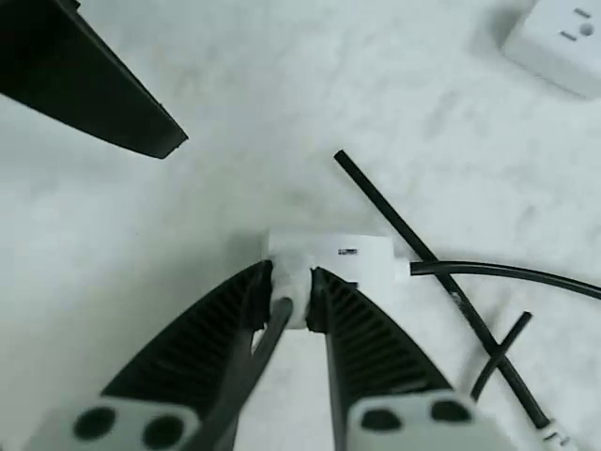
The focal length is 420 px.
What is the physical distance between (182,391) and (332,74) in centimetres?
15.5

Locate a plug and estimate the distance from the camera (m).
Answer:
[293, 303], 0.126 m

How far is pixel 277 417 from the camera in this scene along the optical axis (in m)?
0.165

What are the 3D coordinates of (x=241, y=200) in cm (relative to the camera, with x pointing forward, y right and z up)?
(18.2, -3.0, 1.1)

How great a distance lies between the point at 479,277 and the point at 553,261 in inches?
1.27

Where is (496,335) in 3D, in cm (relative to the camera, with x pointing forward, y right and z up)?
(17.2, 7.5, -4.4)

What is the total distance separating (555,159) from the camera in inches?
7.37

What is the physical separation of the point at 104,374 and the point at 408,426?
139mm

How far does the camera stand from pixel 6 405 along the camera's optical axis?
165mm

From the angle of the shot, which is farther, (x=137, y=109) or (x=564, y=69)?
(x=564, y=69)

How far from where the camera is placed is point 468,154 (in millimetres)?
187

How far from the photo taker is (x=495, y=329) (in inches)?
6.78

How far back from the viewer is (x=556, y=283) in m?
0.174

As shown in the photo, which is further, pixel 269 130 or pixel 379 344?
pixel 269 130

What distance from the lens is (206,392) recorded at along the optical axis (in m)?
0.083

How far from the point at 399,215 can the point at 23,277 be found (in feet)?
0.520

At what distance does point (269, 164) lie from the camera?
0.609ft
